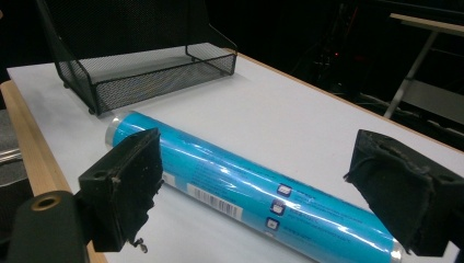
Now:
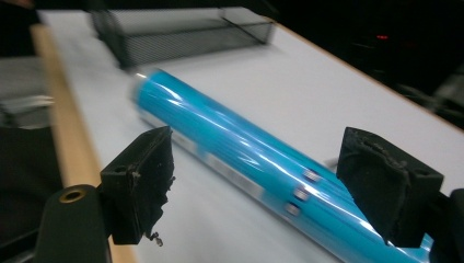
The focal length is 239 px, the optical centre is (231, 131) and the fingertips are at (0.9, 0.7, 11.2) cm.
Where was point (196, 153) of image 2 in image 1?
[176, 186]
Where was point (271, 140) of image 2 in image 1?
[246, 163]
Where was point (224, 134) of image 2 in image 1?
[202, 164]
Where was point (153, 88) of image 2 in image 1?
[127, 129]
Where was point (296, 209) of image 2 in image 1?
[274, 223]
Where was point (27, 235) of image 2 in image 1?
out of view
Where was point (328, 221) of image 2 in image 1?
[306, 230]
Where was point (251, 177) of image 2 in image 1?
[230, 200]
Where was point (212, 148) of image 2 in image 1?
[191, 178]
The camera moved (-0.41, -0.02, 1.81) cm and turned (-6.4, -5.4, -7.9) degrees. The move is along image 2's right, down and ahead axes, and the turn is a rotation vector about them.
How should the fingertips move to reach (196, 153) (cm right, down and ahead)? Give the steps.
In image 1: (176, 186)
Lens distortion: small
Corrected for the turn = (176, 186) rotated by (6.4, 5.4, 7.9) degrees = (195, 152)
Shift in x = 195 - 196 = -1 px, too small to triangulate
Depth by eye ~ 24.1 cm
Right of the camera = (x - centre x) * depth / focal length = (196 - 231) * 24.1 / 239 = -3.5 cm
Down from the camera = (y - centre y) * depth / focal length = (153 - 131) * 24.1 / 239 = 2.2 cm
From the fingertips = (right, down, depth) - fingertips = (-3.5, 2.2, 24.1) - (0.9, 0.7, 11.2) = (-4.4, 1.5, 12.9) cm
Would closing now pinch that exact spot? no
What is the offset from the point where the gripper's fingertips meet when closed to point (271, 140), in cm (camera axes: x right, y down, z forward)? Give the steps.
In image 1: (246, 163)
Lens distortion: small
Corrected for the turn = (246, 163) rotated by (6.4, 5.4, 7.9) degrees = (266, 140)
Shift in x = 266 - 271 = -5 px, too small to triangulate
Depth by eye ~ 21.6 cm
Right of the camera = (x - centre x) * depth / focal length = (271 - 231) * 21.6 / 239 = 3.6 cm
Down from the camera = (y - centre y) * depth / focal length = (140 - 131) * 21.6 / 239 = 0.8 cm
From the fingertips = (right, down, depth) - fingertips = (3.6, 0.8, 21.6) - (0.9, 0.7, 11.2) = (2.7, 0.1, 10.4) cm
Would closing now pinch that exact spot? no
